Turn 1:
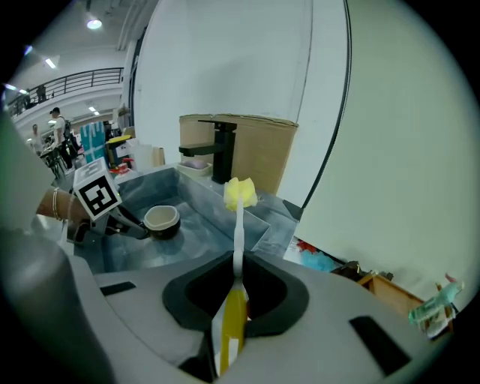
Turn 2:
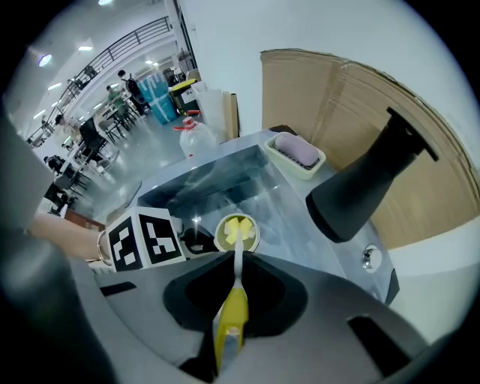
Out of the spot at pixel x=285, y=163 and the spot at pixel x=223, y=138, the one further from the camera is the spot at pixel x=223, y=138.
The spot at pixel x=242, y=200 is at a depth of 0.341 meters.
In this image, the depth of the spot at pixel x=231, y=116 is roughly 0.725 meters.
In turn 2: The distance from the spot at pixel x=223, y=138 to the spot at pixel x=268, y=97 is 0.765 meters.
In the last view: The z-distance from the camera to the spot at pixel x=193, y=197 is 0.330 meters.
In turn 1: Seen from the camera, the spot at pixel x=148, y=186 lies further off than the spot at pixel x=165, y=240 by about 0.065 meters.
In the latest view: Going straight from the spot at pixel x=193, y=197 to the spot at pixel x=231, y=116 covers 0.702 meters.
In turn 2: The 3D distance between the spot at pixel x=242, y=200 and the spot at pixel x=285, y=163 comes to 0.175 meters.
